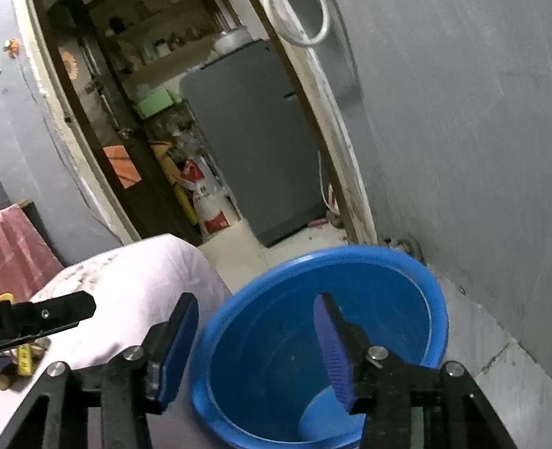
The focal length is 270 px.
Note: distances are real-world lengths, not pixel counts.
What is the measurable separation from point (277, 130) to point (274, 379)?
3.110 ft

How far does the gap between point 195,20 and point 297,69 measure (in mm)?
1458

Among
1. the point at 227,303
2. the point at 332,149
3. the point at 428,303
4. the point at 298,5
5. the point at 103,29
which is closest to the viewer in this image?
the point at 428,303

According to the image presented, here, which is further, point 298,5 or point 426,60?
point 298,5

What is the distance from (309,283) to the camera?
14.58 inches

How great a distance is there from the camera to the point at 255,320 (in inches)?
14.03

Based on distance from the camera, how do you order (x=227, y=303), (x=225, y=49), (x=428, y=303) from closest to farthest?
(x=428, y=303) → (x=227, y=303) → (x=225, y=49)

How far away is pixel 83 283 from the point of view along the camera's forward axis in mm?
304

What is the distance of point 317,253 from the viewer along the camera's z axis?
363 mm

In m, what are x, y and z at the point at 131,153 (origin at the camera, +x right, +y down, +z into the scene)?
(-0.800, -0.403, 1.338)

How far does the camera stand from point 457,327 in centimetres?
56.3

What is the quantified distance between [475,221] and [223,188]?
4.686 ft

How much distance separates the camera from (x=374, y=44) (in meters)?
0.524

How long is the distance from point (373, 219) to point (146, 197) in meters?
1.189

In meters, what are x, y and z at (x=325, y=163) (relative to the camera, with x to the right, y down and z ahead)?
(0.168, -0.206, 0.894)

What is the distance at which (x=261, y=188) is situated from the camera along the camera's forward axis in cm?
115.4

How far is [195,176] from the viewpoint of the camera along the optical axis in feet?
5.159

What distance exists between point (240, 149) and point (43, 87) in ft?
2.566

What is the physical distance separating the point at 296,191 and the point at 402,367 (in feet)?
3.757

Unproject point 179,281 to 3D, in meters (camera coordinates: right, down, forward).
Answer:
(-0.115, 0.069, 0.307)

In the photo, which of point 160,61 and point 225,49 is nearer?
point 225,49

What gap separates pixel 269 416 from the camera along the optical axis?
0.324 metres

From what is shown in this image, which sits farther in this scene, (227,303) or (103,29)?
(103,29)
